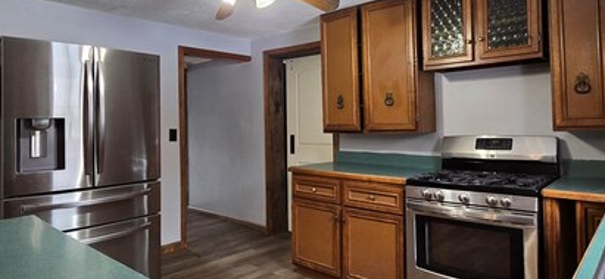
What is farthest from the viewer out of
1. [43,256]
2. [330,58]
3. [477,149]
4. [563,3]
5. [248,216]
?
[248,216]

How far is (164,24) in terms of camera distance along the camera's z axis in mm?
3524

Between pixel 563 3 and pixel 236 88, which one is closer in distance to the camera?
pixel 563 3

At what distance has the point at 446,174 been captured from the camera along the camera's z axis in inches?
98.4

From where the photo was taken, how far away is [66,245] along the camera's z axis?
44.6 inches

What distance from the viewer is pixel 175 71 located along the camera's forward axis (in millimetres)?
3618

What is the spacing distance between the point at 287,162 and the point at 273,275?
1.40 metres

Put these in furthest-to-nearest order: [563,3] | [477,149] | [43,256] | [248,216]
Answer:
[248,216] > [477,149] > [563,3] > [43,256]

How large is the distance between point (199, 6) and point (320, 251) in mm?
2043

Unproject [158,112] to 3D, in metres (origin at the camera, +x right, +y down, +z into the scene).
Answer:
(-0.96, -0.19, 2.64)

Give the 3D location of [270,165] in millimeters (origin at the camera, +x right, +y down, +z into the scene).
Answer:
(-329, 258, 4082)

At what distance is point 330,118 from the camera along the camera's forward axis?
313 cm

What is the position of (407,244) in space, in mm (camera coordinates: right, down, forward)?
(621, 620, 2376)

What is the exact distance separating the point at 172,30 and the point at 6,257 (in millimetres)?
2896

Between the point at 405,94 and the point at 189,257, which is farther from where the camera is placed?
the point at 189,257

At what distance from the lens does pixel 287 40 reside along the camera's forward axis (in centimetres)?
382

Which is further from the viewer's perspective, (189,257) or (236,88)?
(236,88)

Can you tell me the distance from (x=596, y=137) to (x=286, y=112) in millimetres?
2691

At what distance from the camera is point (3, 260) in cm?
102

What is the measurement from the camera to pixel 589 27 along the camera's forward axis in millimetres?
1934

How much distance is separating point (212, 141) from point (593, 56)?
3.86m

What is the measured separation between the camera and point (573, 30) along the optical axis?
78.4 inches

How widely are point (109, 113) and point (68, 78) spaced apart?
0.30m
